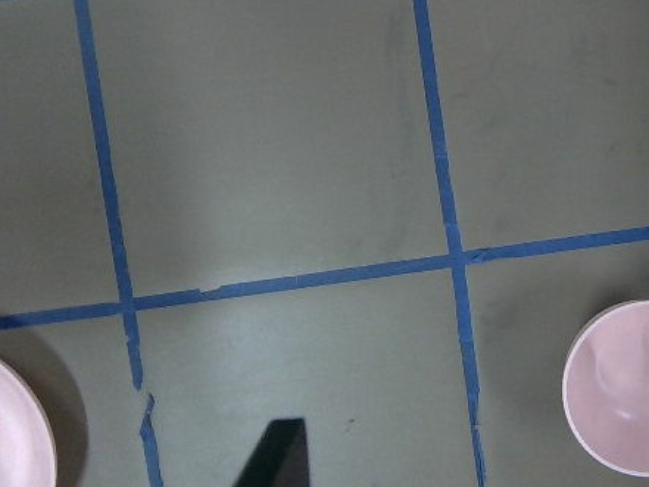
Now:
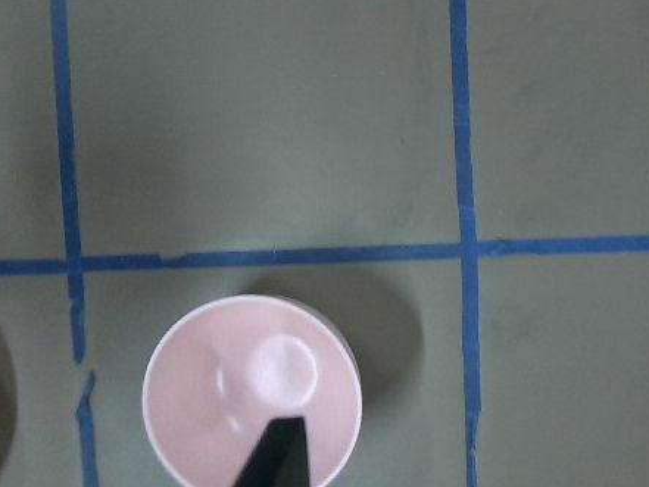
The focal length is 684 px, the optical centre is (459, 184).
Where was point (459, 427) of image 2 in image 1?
[463, 406]
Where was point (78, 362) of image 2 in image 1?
[138, 388]
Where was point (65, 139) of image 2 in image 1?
[110, 201]
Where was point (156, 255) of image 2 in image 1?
[197, 290]
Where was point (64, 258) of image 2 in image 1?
[117, 300]
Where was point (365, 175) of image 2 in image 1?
[365, 207]
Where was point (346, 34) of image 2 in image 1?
[338, 93]
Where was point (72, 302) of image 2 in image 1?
[128, 337]
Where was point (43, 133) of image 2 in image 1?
[90, 198]
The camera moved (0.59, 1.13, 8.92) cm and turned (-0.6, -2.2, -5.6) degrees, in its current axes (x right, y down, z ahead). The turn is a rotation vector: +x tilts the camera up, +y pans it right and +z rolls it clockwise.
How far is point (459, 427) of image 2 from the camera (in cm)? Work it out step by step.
In image 1: (463, 406)
Lens distortion: small
With the camera's turn undone = (463, 406) rotated by (0.6, 2.2, 5.6) degrees = (468, 399)
Parallax in y = 399 - 427 = -28 px
Pixels from centre = 399 - 184 = 215 px
Depth = (focal length * move down - pixels from centre * move ahead) / parallax = (684 * 1.13 - 215 * 8.92) / (-28) = (772.92 - 1917.8) / (-28) = -1144.88 / (-28) = 40.9 cm
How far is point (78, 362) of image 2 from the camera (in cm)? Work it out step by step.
In image 1: (138, 388)
Lens distortion: small
With the camera's turn undone = (138, 388) rotated by (0.6, 2.2, 5.6) degrees = (153, 346)
Parallax in x = 153 - 78 = 75 px
Pixels from centre = 153 - 459 = -306 px
Depth = (focal length * move right - pixels from centre * move ahead) / parallax = (684 * 0.59 - (-306) * 8.92) / 75 = (403.56 - (-2729.52)) / 75 = 3133.08 / 75 = 41.8 cm
